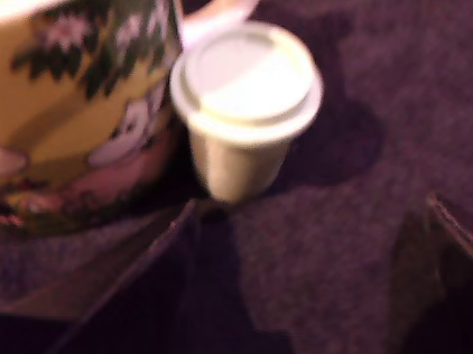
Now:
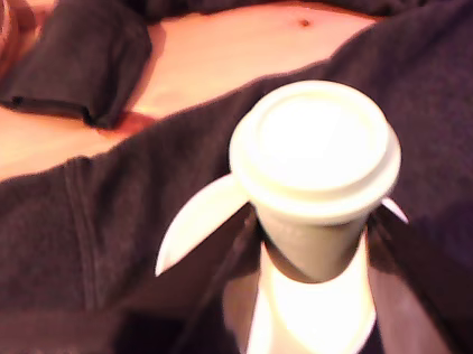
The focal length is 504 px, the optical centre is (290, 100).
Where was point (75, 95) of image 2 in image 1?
out of view
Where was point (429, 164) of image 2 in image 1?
out of view
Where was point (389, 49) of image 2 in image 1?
out of view
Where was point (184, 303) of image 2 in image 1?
on the gripper
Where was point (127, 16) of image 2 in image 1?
out of view
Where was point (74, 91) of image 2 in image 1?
out of view
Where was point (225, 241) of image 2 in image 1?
on the gripper
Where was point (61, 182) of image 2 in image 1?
out of view
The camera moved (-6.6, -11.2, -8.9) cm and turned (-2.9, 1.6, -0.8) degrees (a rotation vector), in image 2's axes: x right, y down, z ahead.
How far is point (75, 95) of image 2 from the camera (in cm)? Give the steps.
Same point in image 1: out of view, so can't triangulate
Estimated depth ≈ 30.3 cm
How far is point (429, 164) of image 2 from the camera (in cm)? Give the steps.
Same point in image 1: out of view, so can't triangulate
Estimated depth ≈ 30.8 cm
